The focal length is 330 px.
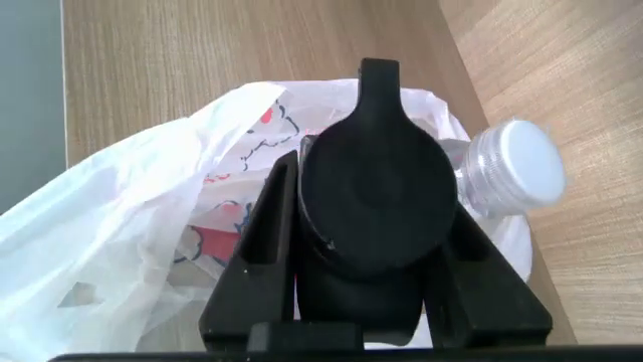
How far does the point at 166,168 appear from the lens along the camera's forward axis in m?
0.203

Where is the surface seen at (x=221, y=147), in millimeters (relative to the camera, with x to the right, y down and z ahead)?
(-62, -20, 207)

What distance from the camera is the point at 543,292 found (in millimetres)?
309

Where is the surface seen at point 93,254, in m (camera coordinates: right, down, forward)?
(-0.126, 0.043, 0.180)

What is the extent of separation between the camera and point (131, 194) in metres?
0.197

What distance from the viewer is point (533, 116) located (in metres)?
0.300

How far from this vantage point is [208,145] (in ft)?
0.678

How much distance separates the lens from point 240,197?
0.225 meters

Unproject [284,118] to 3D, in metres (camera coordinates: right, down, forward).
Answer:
(-0.023, -0.040, 0.220)

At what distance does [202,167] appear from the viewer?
0.676ft

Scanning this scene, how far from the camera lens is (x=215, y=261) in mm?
214

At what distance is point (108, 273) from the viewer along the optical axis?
0.184 m
